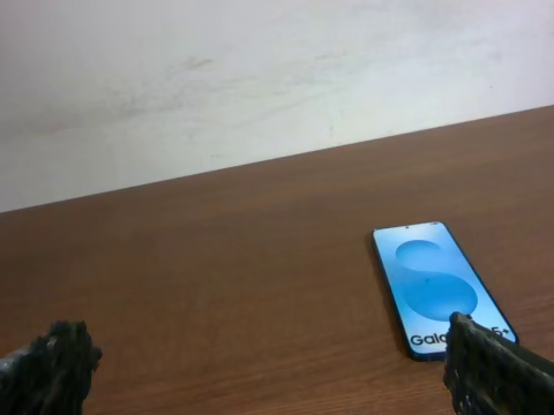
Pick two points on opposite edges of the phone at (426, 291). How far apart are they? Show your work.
Physical span: about 7.8 cm
Edges: (394, 302), (478, 276)
Apparent span = sqrt((478 - 394)^2 + (302 - 276)^2) = 88 px
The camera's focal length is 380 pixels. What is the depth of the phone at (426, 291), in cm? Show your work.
Depth = focal length * physical span / apparent span = 380 * 7.8 / 88 = 33.7 cm
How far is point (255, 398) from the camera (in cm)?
26.7
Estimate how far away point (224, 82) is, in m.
0.566
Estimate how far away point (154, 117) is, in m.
0.583
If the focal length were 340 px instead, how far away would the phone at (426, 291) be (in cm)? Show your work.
Depth = focal length * physical span / apparent span = 340 * 7.8 / 88 = 30.1 cm
